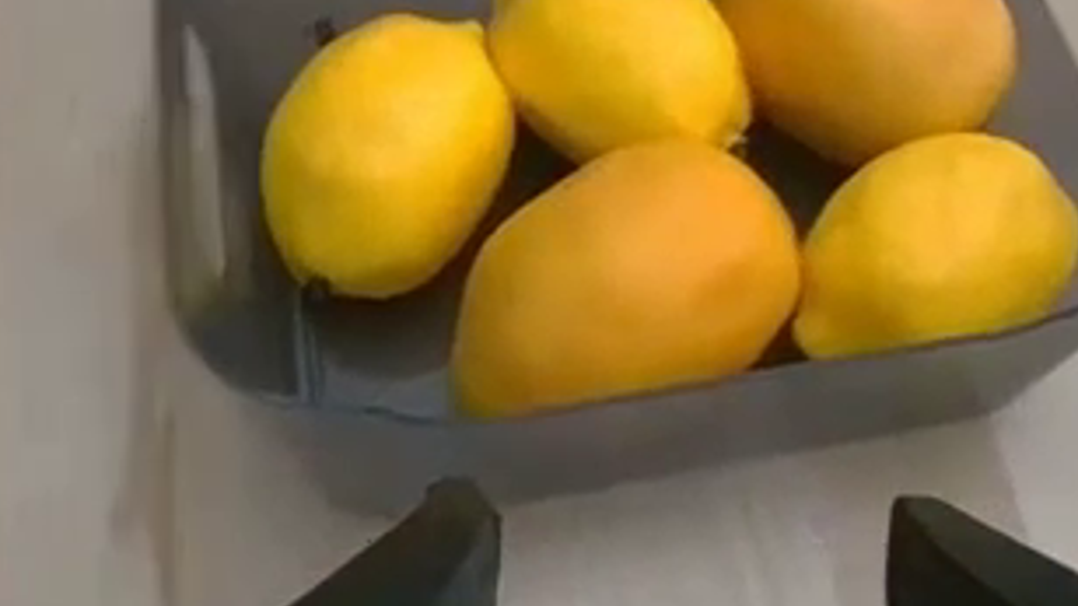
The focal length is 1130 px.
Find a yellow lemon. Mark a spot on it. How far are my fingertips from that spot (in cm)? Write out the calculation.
Where the fingertips would meet: pixel (713, 529), depth ≈ 10.9 cm
Yellow lemon: pixel (950, 229), depth ≈ 22.8 cm
Forward = object depth − fingertip depth = 22.8 − 10.9 = 11.9 cm
Right of the fingertips ≈ 6.0 cm
Down from the fingertips ≈ -4.0 cm
Distance = √(forward² + right² + down²) = √(11.9² + 6.0² + (-4.0)²) = 13.9 cm
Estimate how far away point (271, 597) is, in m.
0.242
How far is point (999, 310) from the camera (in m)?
0.231
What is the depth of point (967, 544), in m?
0.093
